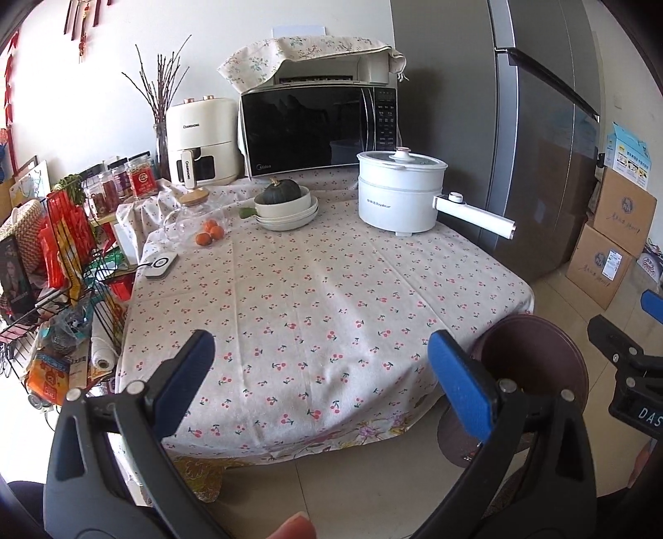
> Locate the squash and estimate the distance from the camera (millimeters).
(281,190), 622 millimeters
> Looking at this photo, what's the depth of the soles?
soles not visible
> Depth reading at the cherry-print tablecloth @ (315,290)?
448 millimeters
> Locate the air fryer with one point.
(203,141)
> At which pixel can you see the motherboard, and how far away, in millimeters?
no motherboard in this image
